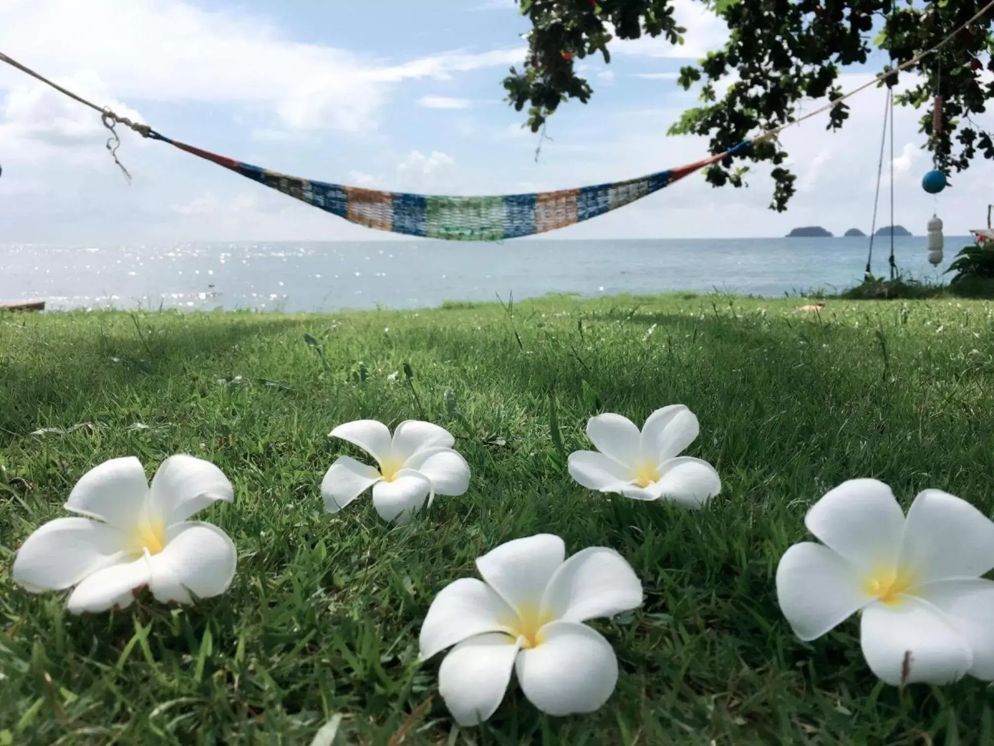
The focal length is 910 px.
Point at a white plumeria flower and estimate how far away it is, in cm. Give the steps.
Pixel: (530, 628)
Endpoints: (439, 673), (635, 576)
Size in pixels = √((635 − 439)² + (673 − 576)²) = 219 px
True size ≈ 6.7 cm
Depth = focal length × true size / size in pixels = 910 × 6.7 / 219 = 27.8 cm
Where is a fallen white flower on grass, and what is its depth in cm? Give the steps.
Pixel: (133, 537)
Endpoints: (12, 571), (232, 500)
Size in pixels = √((232 − 12)² + (571 − 500)²) = 231 px
True size ≈ 7.9 cm
Depth = focal length × true size / size in pixels = 910 × 7.9 / 231 = 31.1 cm
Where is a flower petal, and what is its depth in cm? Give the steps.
Pixel: (66, 553)
Endpoints: (11, 573), (122, 533)
Size in pixels = √((122 − 11)² + (573 − 533)²) = 118 px
True size ≈ 4.0 cm
Depth = focal length × true size / size in pixels = 910 × 4.0 / 118 = 30.8 cm
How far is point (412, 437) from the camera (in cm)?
39.0
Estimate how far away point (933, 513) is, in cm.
28.7
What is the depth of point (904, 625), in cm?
27.0
